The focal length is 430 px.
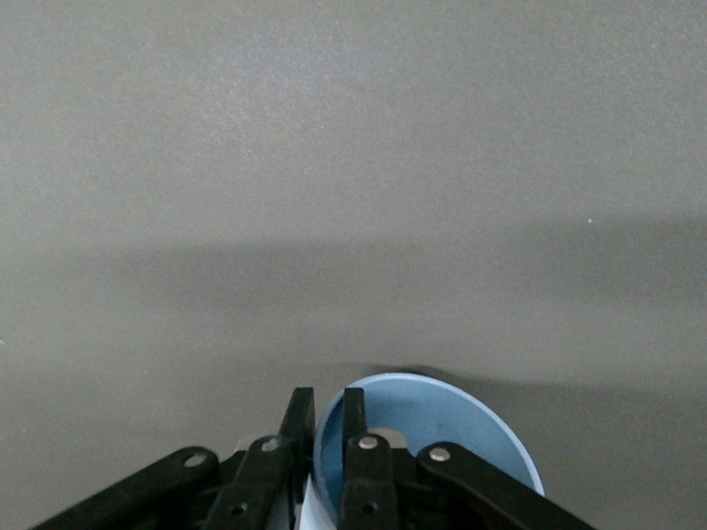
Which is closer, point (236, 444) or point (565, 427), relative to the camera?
point (565, 427)

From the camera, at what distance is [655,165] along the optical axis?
0.476ft

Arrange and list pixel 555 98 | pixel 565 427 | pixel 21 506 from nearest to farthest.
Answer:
pixel 555 98 < pixel 565 427 < pixel 21 506

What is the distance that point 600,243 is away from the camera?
15.6 centimetres

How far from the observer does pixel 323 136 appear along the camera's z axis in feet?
0.579

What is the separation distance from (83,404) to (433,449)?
0.795 feet

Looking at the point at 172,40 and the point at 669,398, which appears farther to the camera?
the point at 172,40

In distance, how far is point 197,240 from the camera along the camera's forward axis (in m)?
0.207

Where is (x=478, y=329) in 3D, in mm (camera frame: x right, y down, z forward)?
(51, 25, 178)

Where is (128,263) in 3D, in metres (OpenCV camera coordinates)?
(-0.119, -0.003, 0.223)

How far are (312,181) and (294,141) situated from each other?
1.8 centimetres

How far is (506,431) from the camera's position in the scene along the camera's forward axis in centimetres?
15.8

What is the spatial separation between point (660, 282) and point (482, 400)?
8.3 centimetres

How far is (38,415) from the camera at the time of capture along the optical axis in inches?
10.84

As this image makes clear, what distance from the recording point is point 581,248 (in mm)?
159

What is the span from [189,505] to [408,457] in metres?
0.058

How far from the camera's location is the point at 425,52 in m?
0.157
